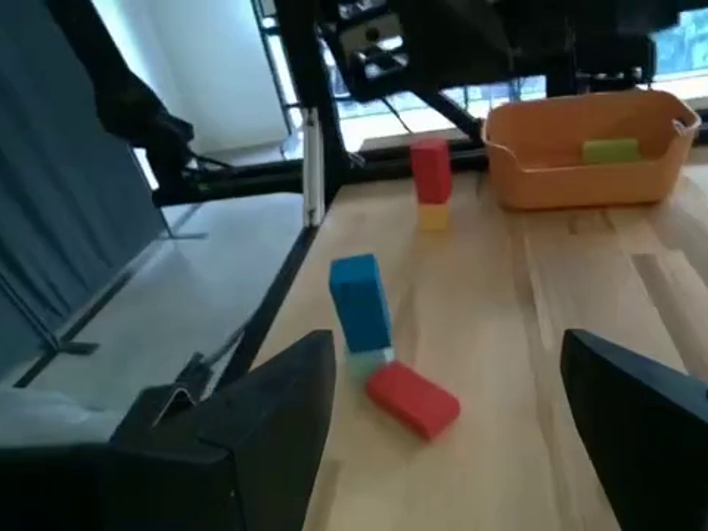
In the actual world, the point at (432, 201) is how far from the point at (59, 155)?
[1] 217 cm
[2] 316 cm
1

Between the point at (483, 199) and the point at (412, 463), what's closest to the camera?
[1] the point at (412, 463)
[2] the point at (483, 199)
1

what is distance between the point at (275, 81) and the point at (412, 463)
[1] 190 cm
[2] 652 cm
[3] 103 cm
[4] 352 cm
4

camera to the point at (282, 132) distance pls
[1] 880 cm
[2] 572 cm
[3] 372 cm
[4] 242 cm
3

